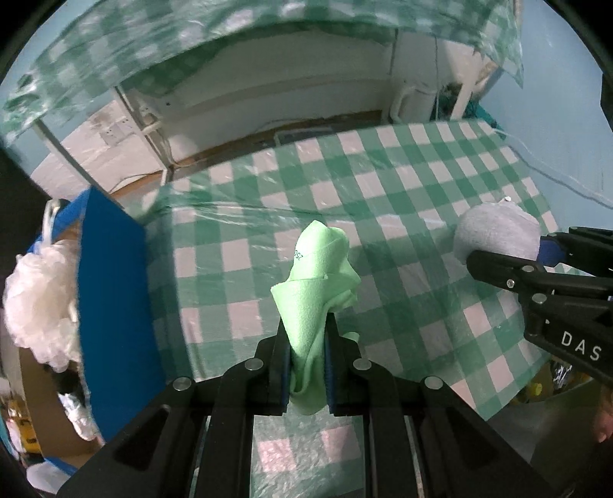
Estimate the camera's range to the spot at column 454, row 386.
About 0.170m.
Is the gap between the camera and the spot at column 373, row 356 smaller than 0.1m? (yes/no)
No.
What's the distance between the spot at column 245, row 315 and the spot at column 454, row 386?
Just about 0.220m.
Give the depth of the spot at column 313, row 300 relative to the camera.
The depth is 0.097m.
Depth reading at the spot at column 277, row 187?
Depth: 0.273m.
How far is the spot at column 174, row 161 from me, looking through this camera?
Approximately 0.781m.
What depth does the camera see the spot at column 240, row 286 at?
It's 0.228m away.
